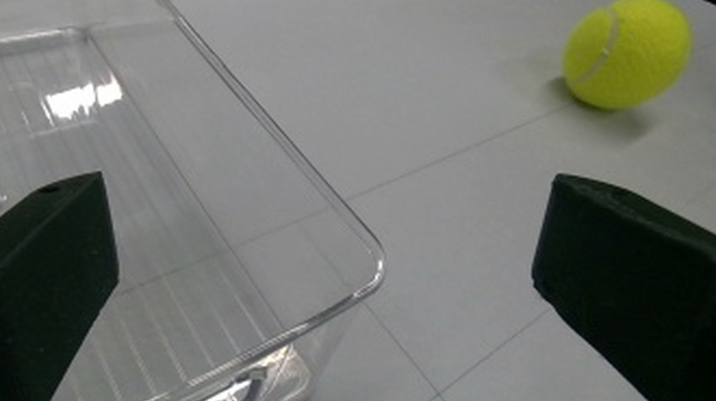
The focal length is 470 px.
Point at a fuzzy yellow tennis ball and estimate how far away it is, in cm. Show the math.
Location: (628, 46)
Edge pixels: (604, 7), (649, 96)
Apparent size = √((649 - 604)² + (96 - 7)²) = 100 px
True size ≈ 6.1 cm
Depth = focal length × true size / apparent size = 470 × 6.1 / 100 = 28.7 cm
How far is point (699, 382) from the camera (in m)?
0.064
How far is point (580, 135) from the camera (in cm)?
29.3
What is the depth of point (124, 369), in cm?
15.7
